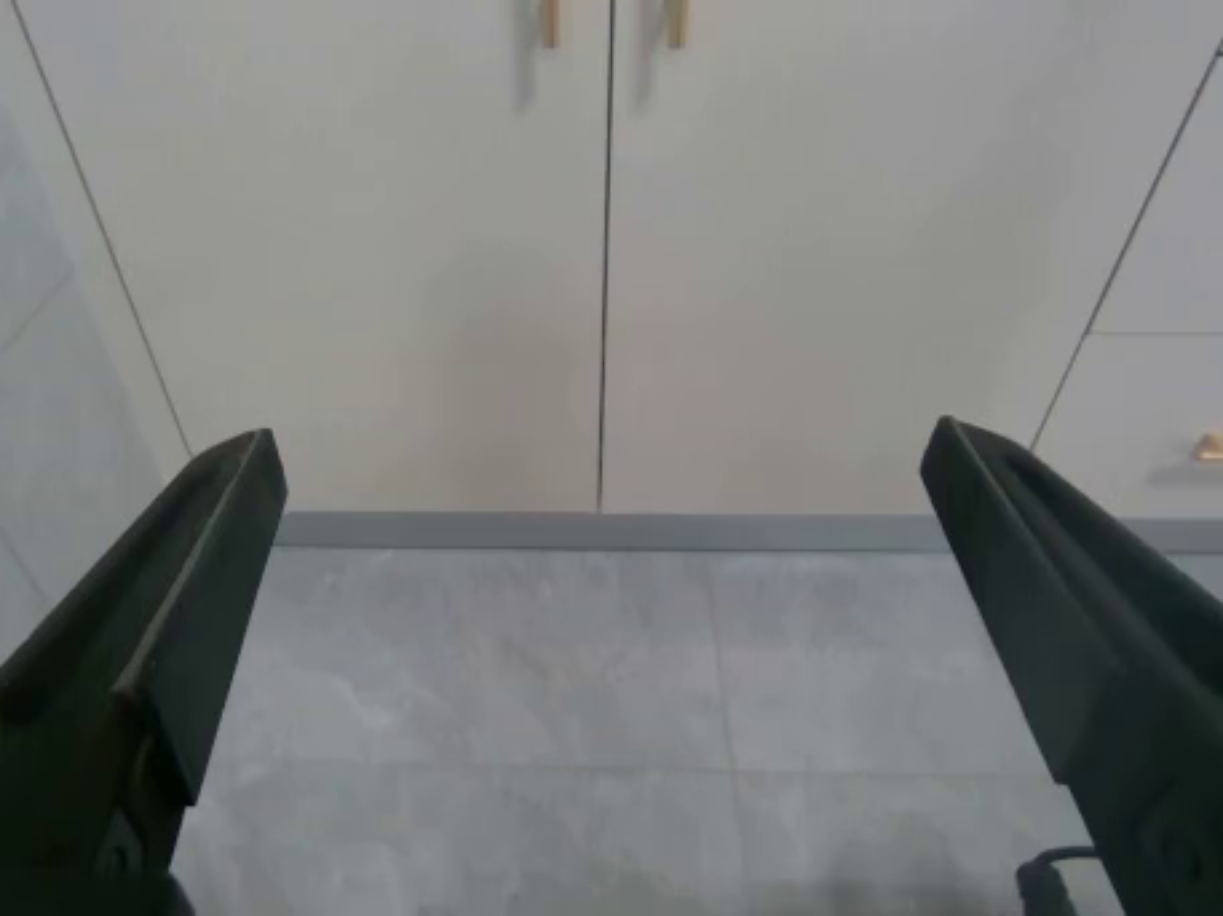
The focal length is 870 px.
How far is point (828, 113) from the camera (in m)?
0.623
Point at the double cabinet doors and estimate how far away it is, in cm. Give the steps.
Location: (491, 242)
Edges: (119, 257), (1114, 257)
Size in the image = 1114 - 119 = 995 px
Actual size ≈ 81.9 cm
Depth = focal length * actual size / size in the image = 870 * 81.9 / 995 = 71.6 cm
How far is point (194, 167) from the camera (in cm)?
67.2
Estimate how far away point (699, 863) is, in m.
0.776
